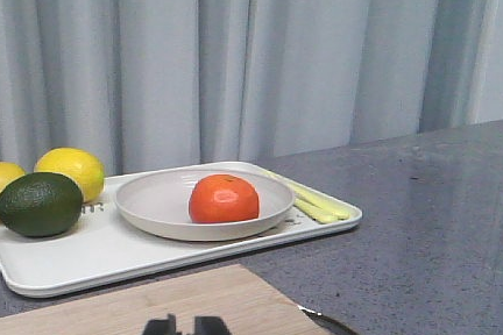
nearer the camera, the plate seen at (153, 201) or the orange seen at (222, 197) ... the orange
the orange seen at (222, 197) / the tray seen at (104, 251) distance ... 5 in
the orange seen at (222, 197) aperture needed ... 3 in
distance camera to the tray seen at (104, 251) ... 22 in
